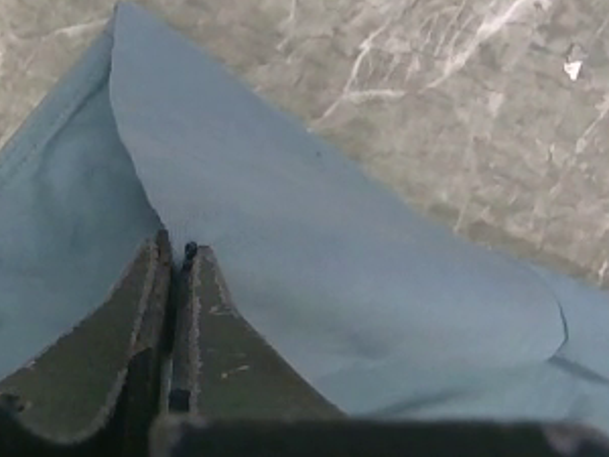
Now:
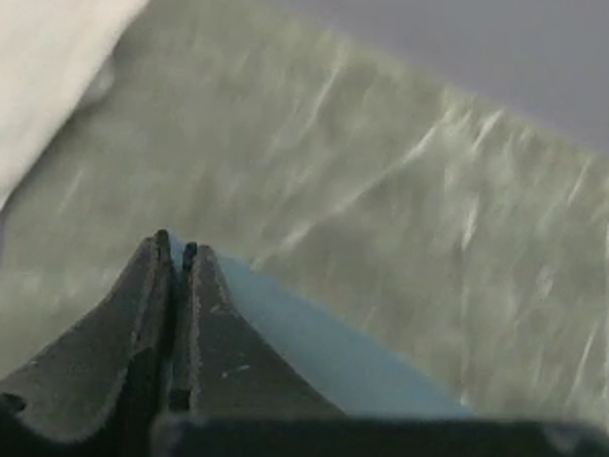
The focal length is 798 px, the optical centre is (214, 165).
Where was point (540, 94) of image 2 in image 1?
out of view
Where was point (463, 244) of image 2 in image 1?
out of view
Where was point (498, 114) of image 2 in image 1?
out of view
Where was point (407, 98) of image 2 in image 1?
out of view
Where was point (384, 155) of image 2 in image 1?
out of view
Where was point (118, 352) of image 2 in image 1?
on the gripper
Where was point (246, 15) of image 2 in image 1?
out of view
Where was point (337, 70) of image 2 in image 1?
out of view
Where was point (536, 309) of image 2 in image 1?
out of view
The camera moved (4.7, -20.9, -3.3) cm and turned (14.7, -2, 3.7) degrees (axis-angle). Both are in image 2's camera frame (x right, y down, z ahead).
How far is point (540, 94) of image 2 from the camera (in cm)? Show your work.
Match in image 1: out of view, so can't triangulate
Depth by eye ≈ 45.0 cm
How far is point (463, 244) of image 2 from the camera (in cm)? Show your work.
Match in image 1: out of view, so can't triangulate
Depth by eye ≈ 44.3 cm
